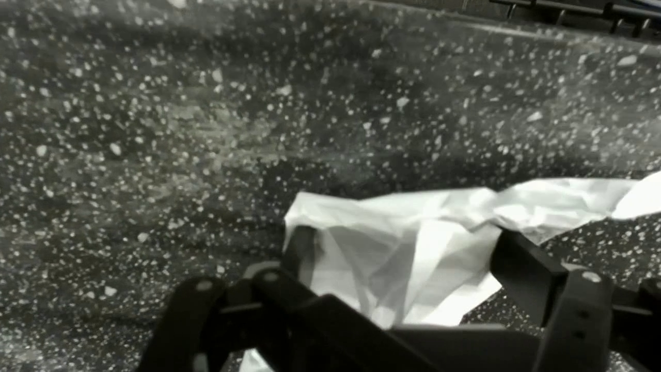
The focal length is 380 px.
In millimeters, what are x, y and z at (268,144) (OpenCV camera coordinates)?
(-24, -16, 139)

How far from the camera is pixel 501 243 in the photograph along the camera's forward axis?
0.504ft

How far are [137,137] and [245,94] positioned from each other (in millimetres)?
44

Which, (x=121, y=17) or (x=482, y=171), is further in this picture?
(x=482, y=171)

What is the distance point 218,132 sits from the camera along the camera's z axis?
0.137 metres

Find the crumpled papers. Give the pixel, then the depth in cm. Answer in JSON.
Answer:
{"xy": [382, 263], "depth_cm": 15.2}

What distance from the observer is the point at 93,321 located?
0.598ft

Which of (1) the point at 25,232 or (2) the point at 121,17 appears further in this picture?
(1) the point at 25,232

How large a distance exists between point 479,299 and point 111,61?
16.9 centimetres

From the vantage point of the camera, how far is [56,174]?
145 mm

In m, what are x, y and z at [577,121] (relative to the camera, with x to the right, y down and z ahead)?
(0.088, -0.024, 0.136)

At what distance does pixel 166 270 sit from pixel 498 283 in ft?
0.473

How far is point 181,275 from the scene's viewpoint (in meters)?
0.169

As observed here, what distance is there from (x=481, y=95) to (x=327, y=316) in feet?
0.299

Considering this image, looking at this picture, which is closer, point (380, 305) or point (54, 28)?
point (54, 28)

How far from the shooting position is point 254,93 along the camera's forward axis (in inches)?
5.14

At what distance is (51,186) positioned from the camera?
0.483ft

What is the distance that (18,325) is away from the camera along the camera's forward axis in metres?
0.183
